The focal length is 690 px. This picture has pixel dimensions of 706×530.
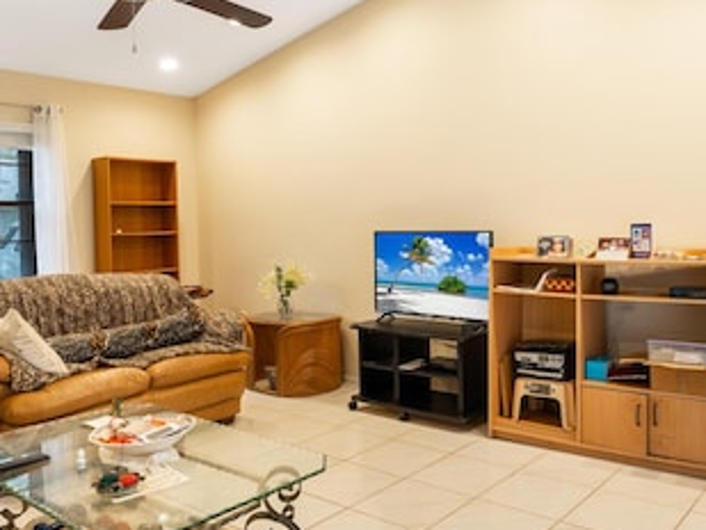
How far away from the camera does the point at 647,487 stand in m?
3.22

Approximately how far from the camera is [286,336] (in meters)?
4.89

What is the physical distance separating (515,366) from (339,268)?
5.83ft

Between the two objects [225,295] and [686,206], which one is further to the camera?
[225,295]

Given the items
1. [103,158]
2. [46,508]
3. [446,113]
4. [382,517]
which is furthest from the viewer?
[103,158]

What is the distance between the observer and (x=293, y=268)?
5.40 metres

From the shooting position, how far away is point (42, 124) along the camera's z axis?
5.42 meters

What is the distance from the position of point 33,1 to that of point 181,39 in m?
1.04

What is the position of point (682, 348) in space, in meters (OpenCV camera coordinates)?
(1.64, 0.41, 3.30)

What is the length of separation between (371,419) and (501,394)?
913mm

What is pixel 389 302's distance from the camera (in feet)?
15.5

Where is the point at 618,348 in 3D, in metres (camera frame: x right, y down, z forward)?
(1.51, 0.47, 3.80)

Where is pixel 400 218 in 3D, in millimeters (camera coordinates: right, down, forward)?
(353, -336, 4825)

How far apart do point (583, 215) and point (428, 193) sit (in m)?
1.13

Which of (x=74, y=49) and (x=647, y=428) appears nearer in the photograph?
(x=647, y=428)

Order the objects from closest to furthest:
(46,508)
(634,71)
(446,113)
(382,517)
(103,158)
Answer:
1. (46,508)
2. (382,517)
3. (634,71)
4. (446,113)
5. (103,158)

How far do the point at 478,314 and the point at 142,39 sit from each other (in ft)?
10.1

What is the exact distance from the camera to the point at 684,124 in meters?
3.51

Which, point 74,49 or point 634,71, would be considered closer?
point 634,71

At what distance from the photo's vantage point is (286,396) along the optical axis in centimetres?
500

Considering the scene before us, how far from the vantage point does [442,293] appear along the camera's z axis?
4449mm

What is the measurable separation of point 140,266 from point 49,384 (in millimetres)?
2486

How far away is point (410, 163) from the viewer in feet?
15.5
